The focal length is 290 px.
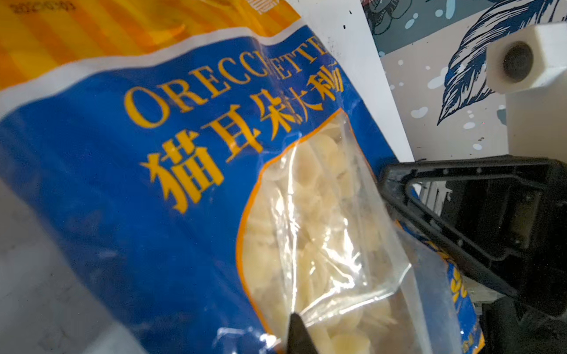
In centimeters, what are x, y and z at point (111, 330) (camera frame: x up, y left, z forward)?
(-6.0, 7.3, 12.1)

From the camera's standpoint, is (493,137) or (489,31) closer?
(489,31)

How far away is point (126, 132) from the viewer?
0.08m

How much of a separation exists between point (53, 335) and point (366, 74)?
40.8 cm

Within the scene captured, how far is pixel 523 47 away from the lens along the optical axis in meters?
0.18

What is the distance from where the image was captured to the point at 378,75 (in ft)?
1.47

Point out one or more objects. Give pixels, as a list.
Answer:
- pasta bag (324, 248)

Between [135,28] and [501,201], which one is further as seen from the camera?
[501,201]

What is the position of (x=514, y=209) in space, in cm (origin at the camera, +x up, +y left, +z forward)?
(-1.5, -11.7, 16.7)

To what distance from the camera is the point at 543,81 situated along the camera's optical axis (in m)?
0.18

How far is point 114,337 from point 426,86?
55.5 cm

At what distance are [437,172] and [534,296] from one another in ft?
0.22

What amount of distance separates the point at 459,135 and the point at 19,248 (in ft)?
1.98

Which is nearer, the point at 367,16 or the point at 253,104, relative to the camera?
the point at 253,104

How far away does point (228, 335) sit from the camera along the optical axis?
0.248 feet

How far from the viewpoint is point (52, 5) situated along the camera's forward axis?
0.09 meters

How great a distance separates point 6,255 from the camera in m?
0.10

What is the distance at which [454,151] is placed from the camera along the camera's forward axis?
56.1 centimetres
